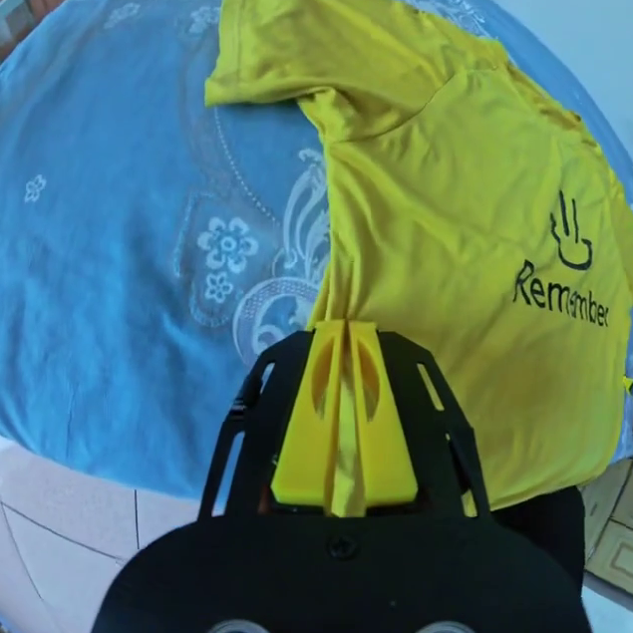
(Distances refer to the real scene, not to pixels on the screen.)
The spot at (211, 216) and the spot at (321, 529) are 8.7 inches apart.
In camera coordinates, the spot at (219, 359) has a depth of 8.0 inches.
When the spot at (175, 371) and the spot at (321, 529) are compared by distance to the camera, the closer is the spot at (321, 529).
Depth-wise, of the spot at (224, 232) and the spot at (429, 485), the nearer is the spot at (429, 485).
